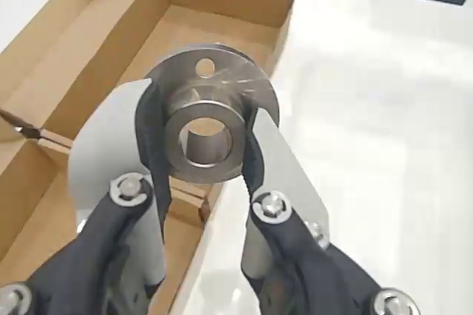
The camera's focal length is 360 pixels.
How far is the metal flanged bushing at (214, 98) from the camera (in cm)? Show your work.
Actual size ~ 4.8 cm
Endpoints: (203, 45), (232, 176)
Apparent size = sqrt((232 - 203)**2 + (176 - 45)**2) = 134 px
Depth = focal length * actual size / apparent size = 360 * 4.8 / 134 = 12.9 cm
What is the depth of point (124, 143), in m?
0.095
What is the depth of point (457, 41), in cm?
51.2
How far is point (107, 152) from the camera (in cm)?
9.4
